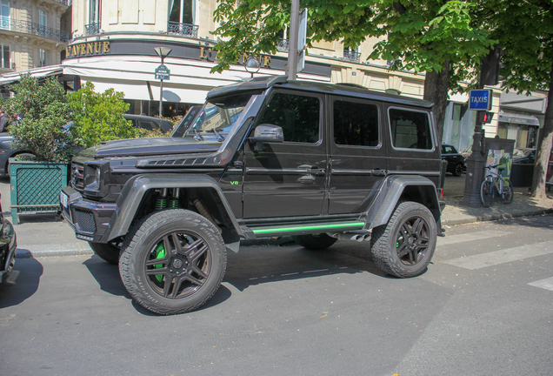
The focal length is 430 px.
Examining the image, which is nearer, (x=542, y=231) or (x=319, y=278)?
(x=319, y=278)

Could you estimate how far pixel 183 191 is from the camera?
4039 millimetres

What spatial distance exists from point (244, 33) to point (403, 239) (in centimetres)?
788

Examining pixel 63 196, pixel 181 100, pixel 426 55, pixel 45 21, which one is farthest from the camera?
pixel 45 21

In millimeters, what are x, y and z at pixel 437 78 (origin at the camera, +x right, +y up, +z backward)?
(3891, 2632, -10328)

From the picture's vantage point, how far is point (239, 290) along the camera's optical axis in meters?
4.52

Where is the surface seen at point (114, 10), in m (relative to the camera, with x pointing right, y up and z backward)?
(-6.98, 7.62, -18.44)

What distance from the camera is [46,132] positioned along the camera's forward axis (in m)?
6.54

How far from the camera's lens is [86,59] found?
18.8 meters

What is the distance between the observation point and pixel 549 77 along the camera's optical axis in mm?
13719

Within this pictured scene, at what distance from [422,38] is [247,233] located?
6.11 meters

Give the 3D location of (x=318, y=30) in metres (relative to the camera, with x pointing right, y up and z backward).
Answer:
(0.96, 3.56, -9.72)

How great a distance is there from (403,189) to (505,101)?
3022 centimetres

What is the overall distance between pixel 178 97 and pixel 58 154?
41.1 feet

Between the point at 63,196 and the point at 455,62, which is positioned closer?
the point at 63,196

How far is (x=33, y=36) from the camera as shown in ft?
122

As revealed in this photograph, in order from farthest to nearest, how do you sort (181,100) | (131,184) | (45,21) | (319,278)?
(45,21)
(181,100)
(319,278)
(131,184)

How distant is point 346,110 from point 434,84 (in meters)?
6.65

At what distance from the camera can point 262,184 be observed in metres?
4.13

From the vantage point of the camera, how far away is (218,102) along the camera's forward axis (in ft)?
15.4

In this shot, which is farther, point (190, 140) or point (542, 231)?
point (542, 231)

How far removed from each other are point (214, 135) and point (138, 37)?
630 inches

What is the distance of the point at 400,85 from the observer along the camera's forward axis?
2489 centimetres
